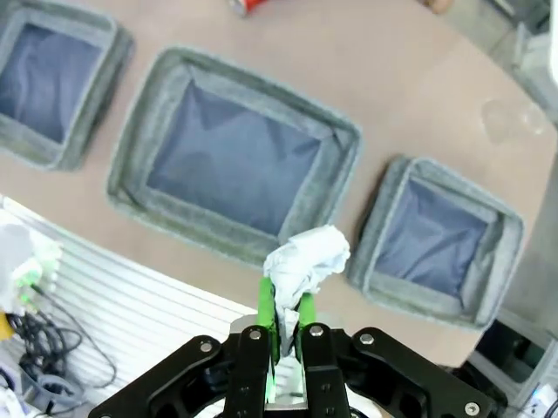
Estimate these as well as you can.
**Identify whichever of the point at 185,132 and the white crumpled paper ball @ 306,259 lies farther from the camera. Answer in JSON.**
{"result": "point at 185,132"}

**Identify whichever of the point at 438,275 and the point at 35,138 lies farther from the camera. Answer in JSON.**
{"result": "point at 438,275"}

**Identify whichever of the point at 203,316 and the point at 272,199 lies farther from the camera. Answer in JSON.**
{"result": "point at 203,316"}

